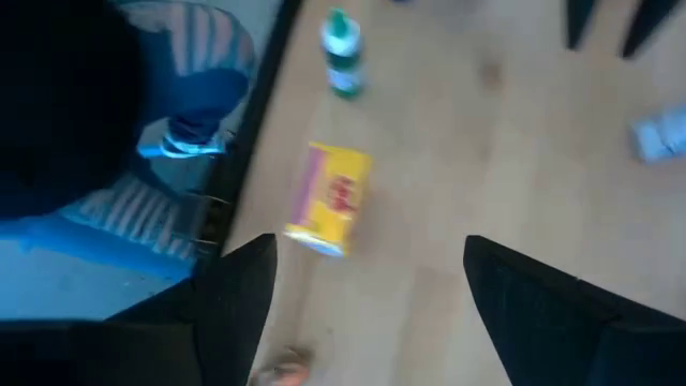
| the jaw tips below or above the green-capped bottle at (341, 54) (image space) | Below. |
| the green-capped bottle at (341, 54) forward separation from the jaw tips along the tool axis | 22.0 cm. |
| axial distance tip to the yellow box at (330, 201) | 11.6 cm. |
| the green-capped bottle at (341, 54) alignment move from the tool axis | Left: 1.1 cm, up: 6.1 cm. |
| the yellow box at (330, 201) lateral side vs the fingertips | Left. |
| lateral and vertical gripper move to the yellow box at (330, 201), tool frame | Left: 1.8 cm, down: 3.1 cm. |
